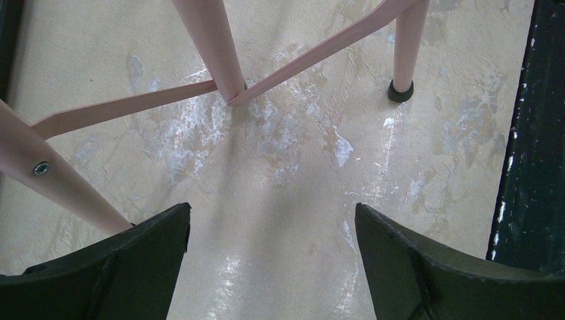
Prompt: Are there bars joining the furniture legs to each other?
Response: Yes, there are.

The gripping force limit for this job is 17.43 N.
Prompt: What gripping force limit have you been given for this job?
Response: My gripping force limit for this job is 17.43 N.

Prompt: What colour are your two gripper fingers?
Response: Black or dark grey

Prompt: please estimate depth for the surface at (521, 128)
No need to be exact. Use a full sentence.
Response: The z-distance from the camera to the surface at (521, 128) is 0.25 meters.

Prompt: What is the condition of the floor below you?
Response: It is a pale floor that looks worn, with patchy, scuffed marks.

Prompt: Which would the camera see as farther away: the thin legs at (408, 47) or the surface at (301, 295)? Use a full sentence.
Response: In this photo, of the thin legs at (408, 47) and the surface at (301, 295), the more distant one is the surface at (301, 295).

